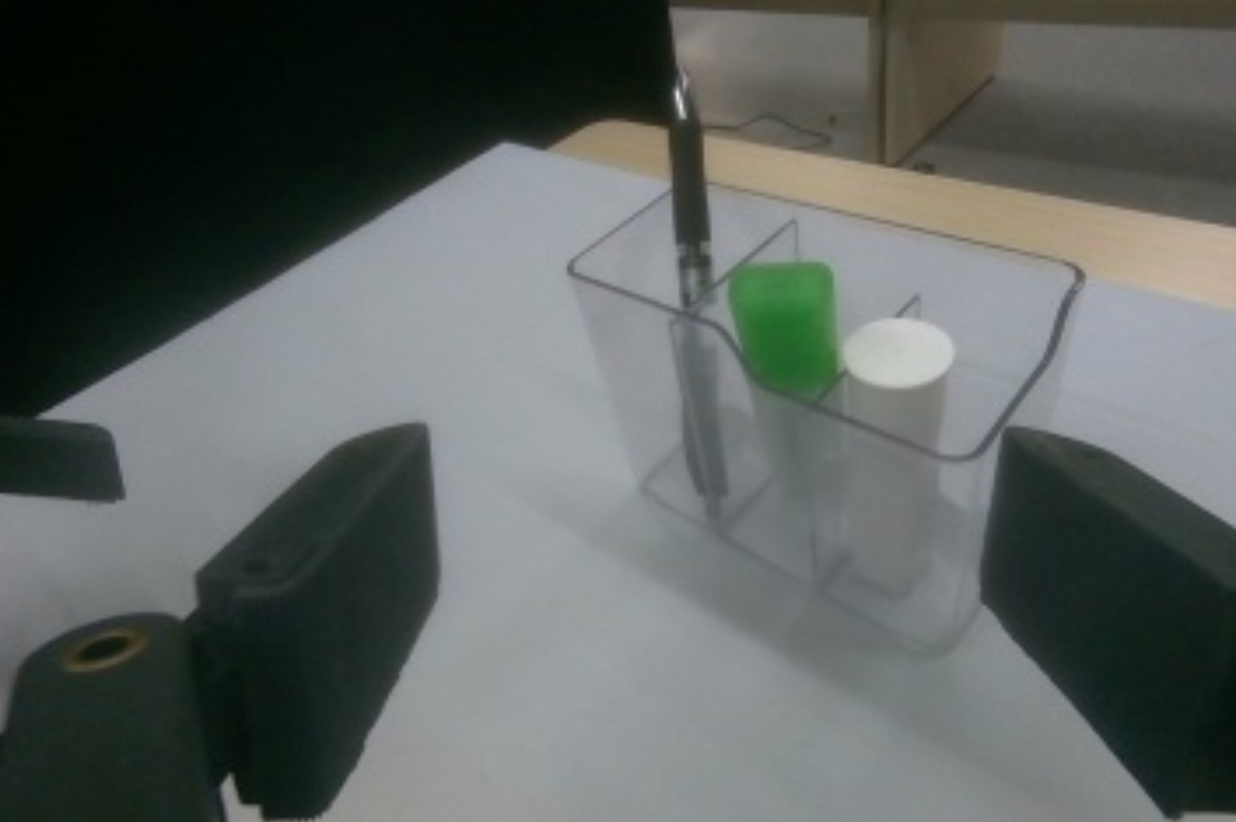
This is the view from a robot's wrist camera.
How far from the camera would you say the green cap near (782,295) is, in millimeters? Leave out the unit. 174
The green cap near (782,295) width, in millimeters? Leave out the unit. 22
